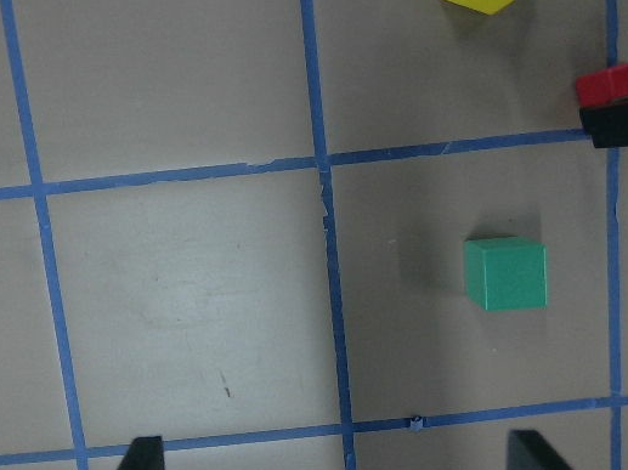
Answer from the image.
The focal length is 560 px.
Your fingertips get to the red block if you move the hand 22.3 centimeters to the right, 14.5 centimeters up and 28.2 centimeters forward.
